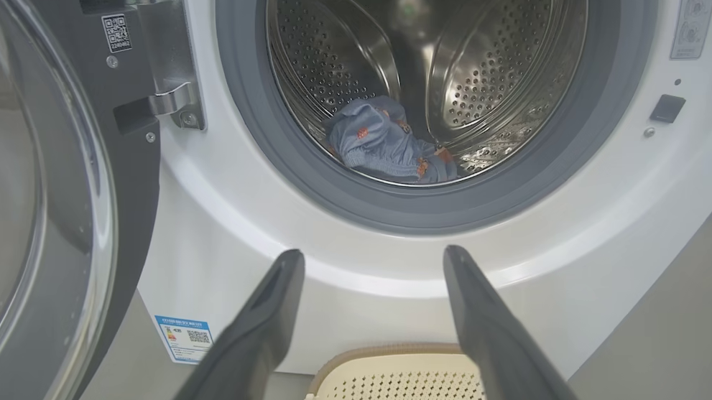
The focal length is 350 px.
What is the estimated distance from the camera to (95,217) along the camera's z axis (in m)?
0.210

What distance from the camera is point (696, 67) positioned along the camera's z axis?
0.229m

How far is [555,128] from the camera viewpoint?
0.305 meters

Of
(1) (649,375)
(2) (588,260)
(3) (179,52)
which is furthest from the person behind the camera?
(1) (649,375)

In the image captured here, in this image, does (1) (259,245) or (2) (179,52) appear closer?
(2) (179,52)

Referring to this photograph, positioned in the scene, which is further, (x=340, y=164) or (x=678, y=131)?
(x=340, y=164)

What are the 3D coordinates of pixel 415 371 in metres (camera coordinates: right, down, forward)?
(0.075, 0.214, 0.435)

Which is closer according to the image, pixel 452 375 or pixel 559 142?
pixel 559 142

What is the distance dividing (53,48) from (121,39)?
41 millimetres

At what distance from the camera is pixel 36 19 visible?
0.489 feet

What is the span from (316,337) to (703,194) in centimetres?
42.2

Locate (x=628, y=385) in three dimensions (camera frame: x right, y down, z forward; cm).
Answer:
(42.6, 29.3, 51.1)

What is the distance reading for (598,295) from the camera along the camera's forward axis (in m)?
0.364

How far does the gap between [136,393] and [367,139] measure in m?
0.450

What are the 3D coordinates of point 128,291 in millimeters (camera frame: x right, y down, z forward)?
(-159, 64, 255)

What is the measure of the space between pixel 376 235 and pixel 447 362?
0.665 feet

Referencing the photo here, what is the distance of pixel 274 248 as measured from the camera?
0.353 m

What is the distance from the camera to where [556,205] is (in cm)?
31.8

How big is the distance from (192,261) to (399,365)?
0.868 ft

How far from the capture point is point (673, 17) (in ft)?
0.697

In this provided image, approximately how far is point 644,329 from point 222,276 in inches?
28.34

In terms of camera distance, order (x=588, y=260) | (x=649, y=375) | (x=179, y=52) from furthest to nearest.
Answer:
(x=649, y=375), (x=588, y=260), (x=179, y=52)

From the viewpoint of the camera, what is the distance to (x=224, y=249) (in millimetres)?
349
